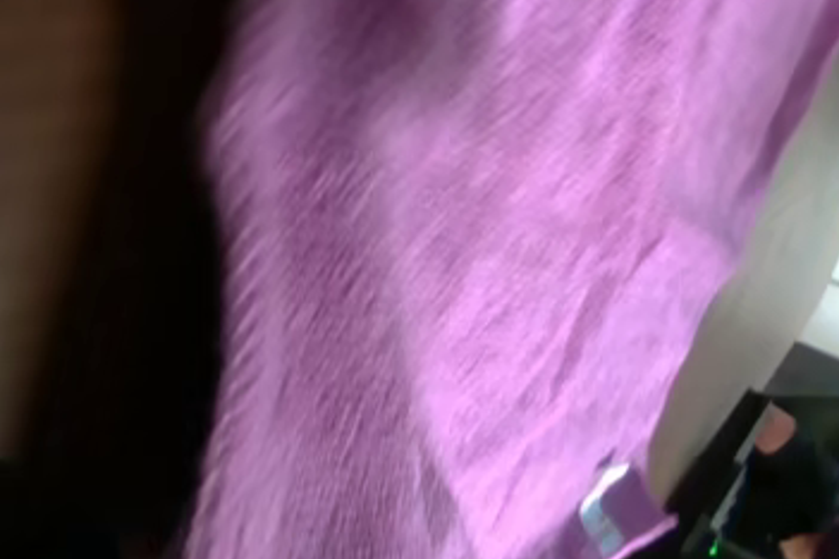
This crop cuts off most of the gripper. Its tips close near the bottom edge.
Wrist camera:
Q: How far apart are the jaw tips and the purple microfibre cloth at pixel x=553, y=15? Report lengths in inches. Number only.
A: 3.5
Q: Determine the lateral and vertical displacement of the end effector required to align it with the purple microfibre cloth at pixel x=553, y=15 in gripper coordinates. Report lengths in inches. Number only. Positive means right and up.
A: [0.7, 2.1]
